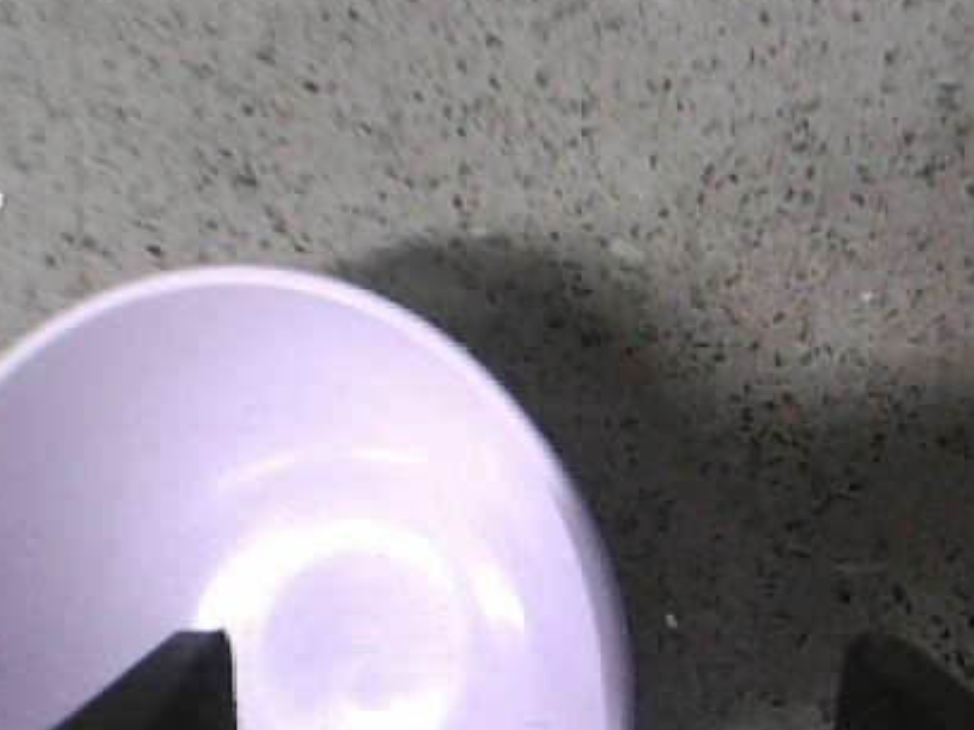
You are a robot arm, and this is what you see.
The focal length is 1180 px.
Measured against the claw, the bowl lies left.
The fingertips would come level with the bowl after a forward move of 3.9 in.
